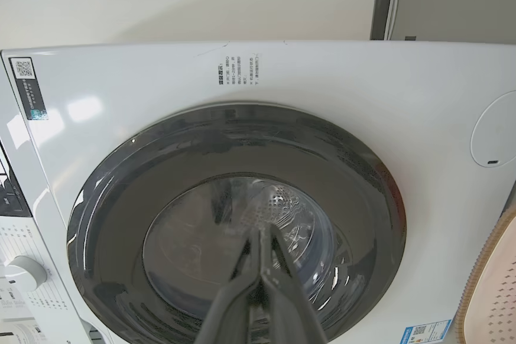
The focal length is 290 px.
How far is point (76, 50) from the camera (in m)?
0.318
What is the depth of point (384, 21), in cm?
81.7
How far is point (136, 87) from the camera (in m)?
0.342
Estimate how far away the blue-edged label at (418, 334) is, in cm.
66.0
